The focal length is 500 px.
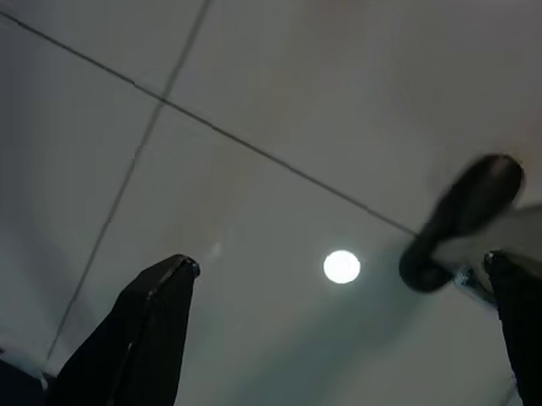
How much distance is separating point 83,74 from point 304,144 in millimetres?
308

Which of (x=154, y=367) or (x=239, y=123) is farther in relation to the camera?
(x=239, y=123)

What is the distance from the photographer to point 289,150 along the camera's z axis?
63.2 cm

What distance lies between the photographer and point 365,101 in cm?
60.6

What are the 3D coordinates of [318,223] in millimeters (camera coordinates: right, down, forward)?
(63, 27, 656)

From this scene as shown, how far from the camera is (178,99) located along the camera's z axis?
0.62 m

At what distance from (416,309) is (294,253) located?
18.6 centimetres

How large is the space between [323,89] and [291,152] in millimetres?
88

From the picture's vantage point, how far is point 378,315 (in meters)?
0.67

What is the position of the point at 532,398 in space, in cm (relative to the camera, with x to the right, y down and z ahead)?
(4.8, 3.6, 8.8)

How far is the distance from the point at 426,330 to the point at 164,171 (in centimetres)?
41.8

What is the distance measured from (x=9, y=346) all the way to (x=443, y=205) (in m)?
0.65

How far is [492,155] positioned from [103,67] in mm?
506

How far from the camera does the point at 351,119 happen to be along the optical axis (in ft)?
2.01

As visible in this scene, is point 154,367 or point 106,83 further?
point 106,83

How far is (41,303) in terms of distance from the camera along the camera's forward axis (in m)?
0.72

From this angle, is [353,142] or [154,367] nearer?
[154,367]

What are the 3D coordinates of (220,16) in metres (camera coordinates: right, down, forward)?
(-0.062, -0.228, 0.605)

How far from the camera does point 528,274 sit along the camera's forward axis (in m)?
0.09

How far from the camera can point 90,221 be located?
699mm

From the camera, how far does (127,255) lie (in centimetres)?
68.1
